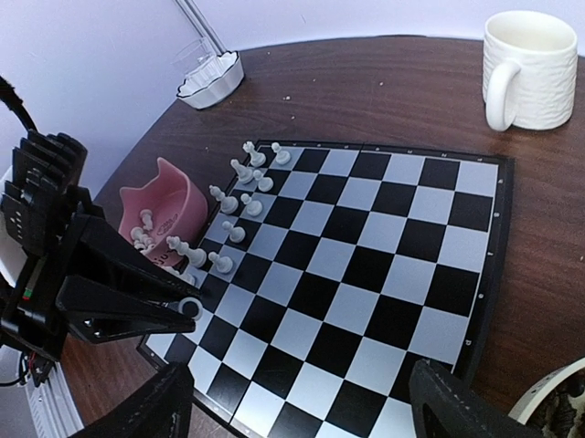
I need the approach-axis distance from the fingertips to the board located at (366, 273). That'd be 12.1 cm.
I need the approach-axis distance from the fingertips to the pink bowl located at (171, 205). That'd be 29.9 cm.
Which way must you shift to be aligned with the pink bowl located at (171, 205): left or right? left
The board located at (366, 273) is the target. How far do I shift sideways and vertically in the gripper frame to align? To center the board located at (366, 273) on the tool axis, the gripper moves 4.8 cm to the right and 3.8 cm down.
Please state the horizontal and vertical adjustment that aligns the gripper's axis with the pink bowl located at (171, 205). It's 16.9 cm to the left and 5.6 cm down.
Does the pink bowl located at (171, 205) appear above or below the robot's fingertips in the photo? The pink bowl located at (171, 205) appears above the robot's fingertips in the photo.
